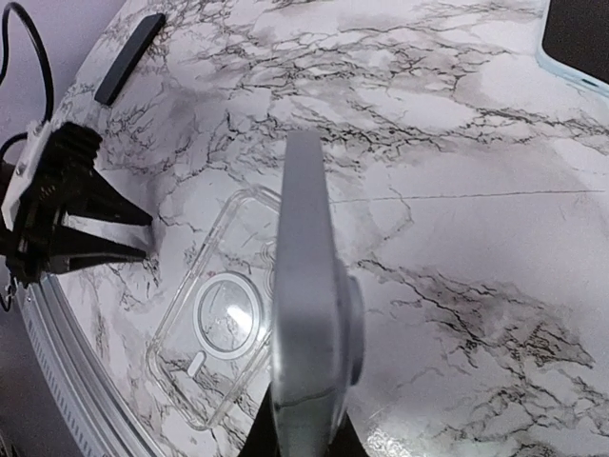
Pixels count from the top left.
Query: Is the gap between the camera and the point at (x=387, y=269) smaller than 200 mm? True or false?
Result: True
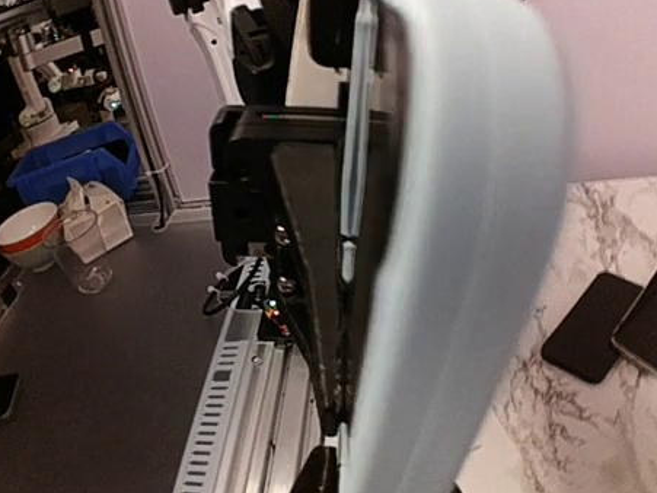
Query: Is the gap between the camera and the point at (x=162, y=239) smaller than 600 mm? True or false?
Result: False
